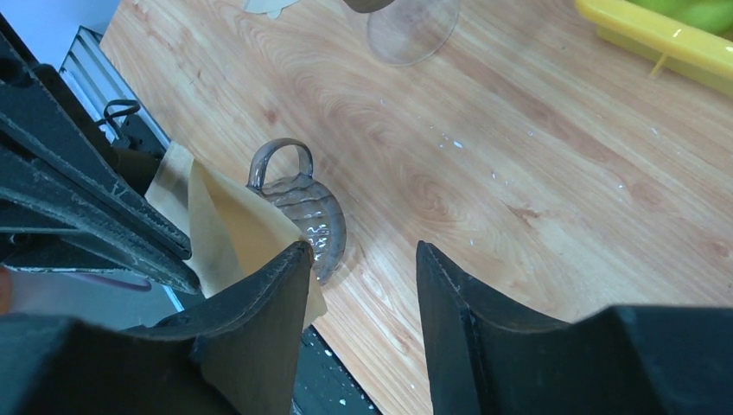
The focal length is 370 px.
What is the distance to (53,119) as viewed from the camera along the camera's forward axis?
11.1 cm

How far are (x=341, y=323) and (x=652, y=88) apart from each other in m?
0.297

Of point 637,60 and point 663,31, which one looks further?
point 637,60

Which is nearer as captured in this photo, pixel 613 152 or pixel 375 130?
pixel 613 152

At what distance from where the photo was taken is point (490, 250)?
0.931ft

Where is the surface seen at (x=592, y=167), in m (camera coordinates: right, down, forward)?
(0.160, -0.026, 0.256)

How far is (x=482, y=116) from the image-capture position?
11.45 inches

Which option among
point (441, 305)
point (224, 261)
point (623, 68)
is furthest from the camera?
point (623, 68)

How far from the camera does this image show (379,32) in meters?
0.335

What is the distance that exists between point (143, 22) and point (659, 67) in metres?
0.572

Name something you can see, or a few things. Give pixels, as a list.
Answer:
- filter [246,226]

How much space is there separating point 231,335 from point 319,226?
24.6cm

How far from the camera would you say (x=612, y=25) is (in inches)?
8.06

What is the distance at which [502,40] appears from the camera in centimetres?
28.7

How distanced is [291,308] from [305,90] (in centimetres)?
29.8

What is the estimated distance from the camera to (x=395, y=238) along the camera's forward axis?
31.9 cm

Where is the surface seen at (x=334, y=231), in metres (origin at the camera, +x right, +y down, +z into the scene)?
(-0.023, 0.022, 0.313)

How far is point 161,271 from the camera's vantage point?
118 mm
